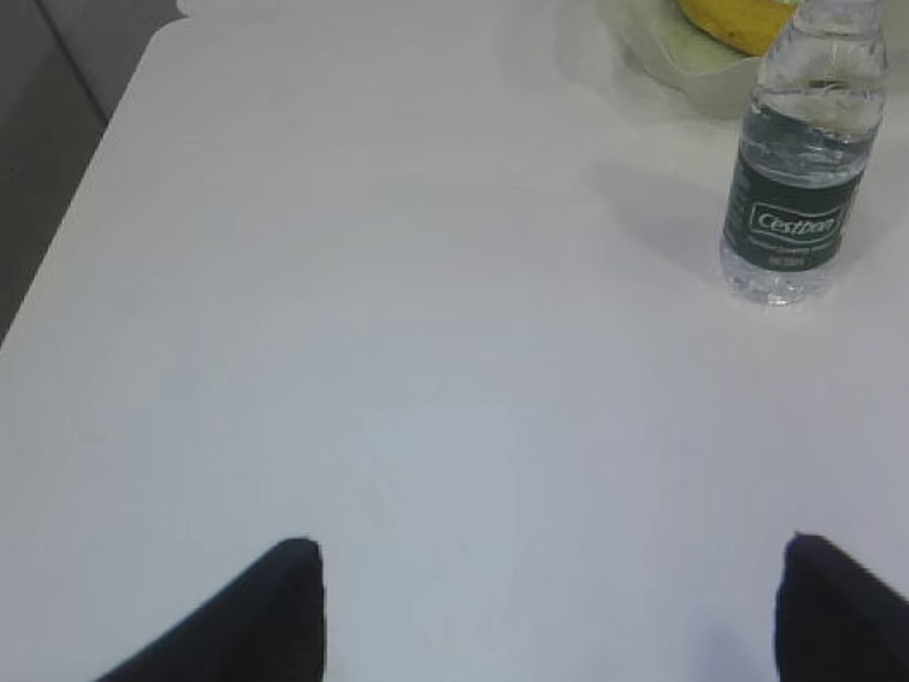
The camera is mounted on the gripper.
Relative to the end effector, the bottle seen at <818, 97> falls on the right.
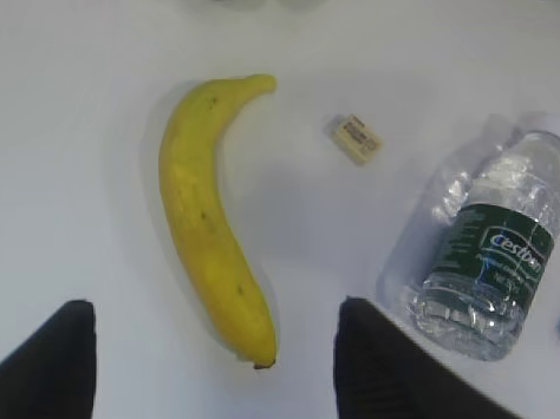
Relative to the end effector, the bottle seen at <471, 302> falls on the right.
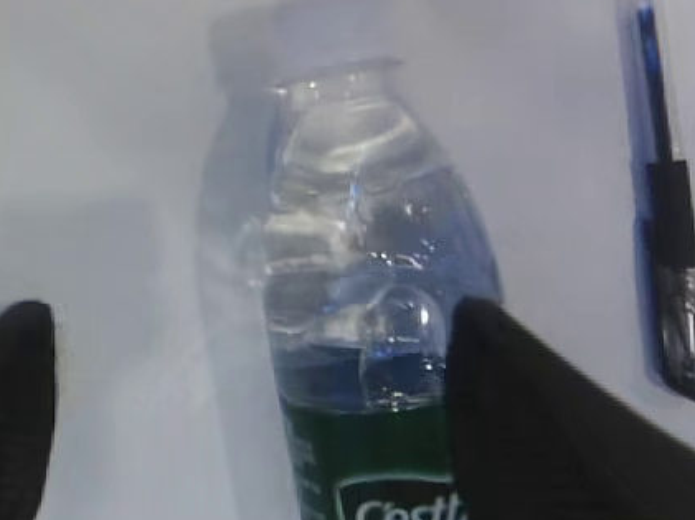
Relative to the end effector, the pen seen at <672, 250> falls on the right.
